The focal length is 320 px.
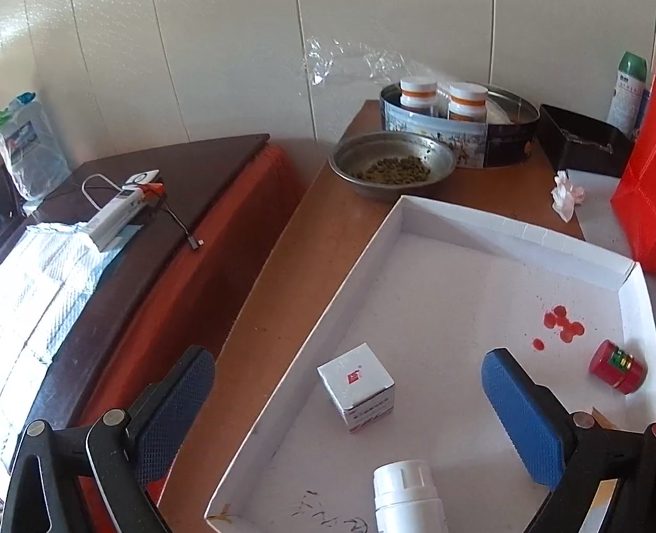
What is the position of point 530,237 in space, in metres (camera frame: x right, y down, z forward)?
(0.182, -0.026, 0.250)

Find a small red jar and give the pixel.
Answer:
[618, 367]

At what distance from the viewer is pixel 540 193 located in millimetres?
340

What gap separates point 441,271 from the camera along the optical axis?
0.898 feet

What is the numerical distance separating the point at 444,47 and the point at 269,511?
721mm

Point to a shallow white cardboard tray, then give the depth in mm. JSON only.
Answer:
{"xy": [462, 220], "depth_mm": 278}

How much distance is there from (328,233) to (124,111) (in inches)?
36.60

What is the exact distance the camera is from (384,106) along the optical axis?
0.436 m

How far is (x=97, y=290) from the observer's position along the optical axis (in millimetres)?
418

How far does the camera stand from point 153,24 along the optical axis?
570mm

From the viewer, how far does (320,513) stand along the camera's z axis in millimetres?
152

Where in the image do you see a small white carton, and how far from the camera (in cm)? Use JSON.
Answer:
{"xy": [357, 387], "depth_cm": 16.2}

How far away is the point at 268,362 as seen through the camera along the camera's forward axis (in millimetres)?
233

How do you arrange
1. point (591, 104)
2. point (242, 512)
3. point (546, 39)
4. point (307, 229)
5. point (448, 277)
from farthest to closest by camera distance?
1. point (591, 104)
2. point (546, 39)
3. point (307, 229)
4. point (448, 277)
5. point (242, 512)

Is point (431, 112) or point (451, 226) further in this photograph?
point (431, 112)

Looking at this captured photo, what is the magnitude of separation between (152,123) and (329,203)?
2.602ft

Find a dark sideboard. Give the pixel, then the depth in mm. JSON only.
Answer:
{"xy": [203, 175], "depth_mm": 627}

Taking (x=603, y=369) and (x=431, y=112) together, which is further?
(x=431, y=112)

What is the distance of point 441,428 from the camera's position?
0.181 meters

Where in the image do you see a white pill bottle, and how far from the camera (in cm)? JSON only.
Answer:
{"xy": [409, 512], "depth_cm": 12.2}

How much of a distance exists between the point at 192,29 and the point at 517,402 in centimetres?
88.2

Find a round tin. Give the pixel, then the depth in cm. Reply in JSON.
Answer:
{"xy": [462, 126], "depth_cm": 35.5}

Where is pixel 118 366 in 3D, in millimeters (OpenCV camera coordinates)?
(-273, 128, 338)
